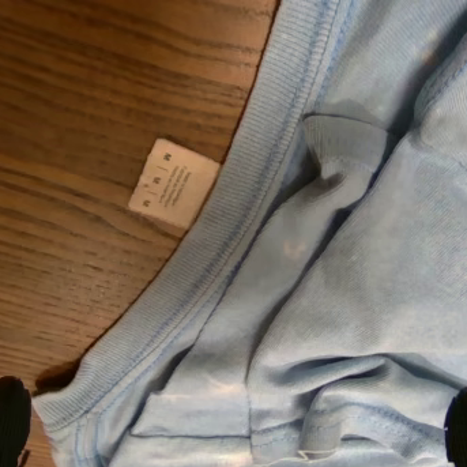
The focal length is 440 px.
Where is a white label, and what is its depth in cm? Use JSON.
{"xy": [177, 177], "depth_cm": 14.7}
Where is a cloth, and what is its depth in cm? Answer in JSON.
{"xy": [425, 253], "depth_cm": 14.5}
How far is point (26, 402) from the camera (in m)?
0.10
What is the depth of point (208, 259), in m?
0.16
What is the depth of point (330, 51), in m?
0.13
